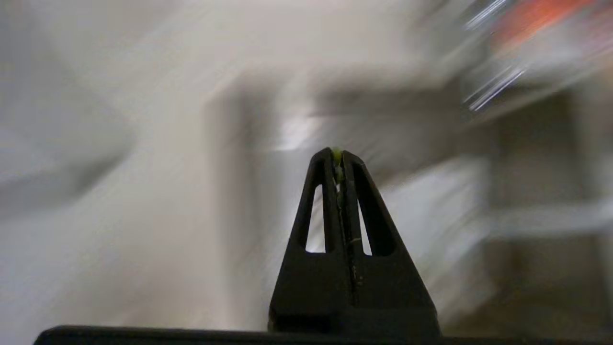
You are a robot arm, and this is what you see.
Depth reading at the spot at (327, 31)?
Around 33.0cm.
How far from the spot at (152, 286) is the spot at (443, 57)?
Around 39.2cm.
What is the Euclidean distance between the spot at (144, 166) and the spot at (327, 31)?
Around 22.8cm.
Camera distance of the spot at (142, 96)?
Around 27.9cm.
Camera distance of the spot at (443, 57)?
Around 36.7cm.
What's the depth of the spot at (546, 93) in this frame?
Around 40.6cm.
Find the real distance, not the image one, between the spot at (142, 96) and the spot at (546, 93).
Around 48.6cm.
